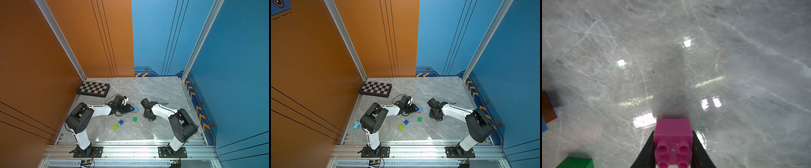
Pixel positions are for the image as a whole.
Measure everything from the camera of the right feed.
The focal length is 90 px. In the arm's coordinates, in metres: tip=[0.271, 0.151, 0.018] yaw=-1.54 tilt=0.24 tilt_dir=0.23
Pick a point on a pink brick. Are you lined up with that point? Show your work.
Pink brick: pixel (673, 130)
Spot straight below the gripper: (674, 135)
Error right in the image ≈ -0.001 m
Error up in the image ≈ 0.016 m
Image right, in the arm's axes = (cos(yaw), sin(yaw)) = (cos(-1.54), sin(-1.54)) = (0.031, -1.000)
Image up, in the arm's axes = (-sin(yaw), cos(yaw)) = (1.000, 0.031)
Move = error right × image right + error up × image up = -0.001 × (0.031, -1.000) + 0.016 × (1.000, 0.031) = (0.016, 0.001) m
New position = tip + move = (0.271, 0.151) + (0.016, 0.001) = (0.287, 0.152) m
Length of the move = √(0.016² + 0.001²) = 0.016 m
Lined up (within 0.02 m)? 0.016 < 0.02, so yes
